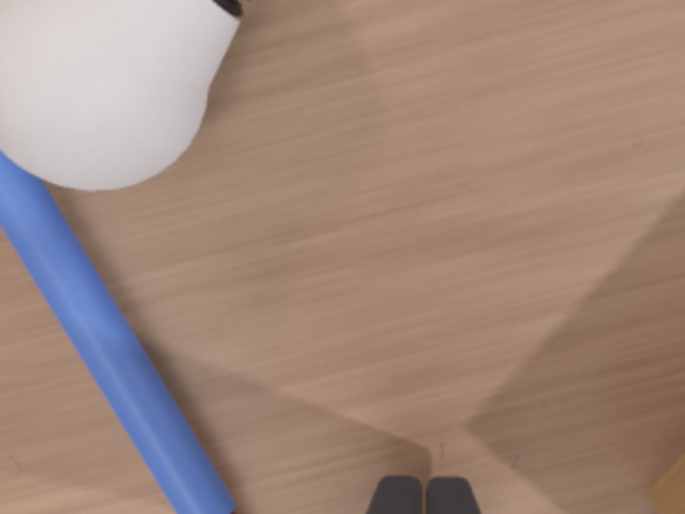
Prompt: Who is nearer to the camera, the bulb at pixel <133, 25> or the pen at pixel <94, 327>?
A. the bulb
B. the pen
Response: A. the bulb

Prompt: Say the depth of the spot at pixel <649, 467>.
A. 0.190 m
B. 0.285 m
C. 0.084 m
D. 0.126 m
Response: D. 0.126 m

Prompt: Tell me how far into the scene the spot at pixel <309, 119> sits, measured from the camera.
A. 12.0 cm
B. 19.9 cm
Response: A. 12.0 cm

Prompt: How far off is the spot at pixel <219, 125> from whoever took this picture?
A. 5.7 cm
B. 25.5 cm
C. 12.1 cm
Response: C. 12.1 cm

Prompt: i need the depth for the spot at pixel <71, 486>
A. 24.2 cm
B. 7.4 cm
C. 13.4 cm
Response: C. 13.4 cm

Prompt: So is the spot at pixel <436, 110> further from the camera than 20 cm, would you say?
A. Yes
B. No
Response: B. No

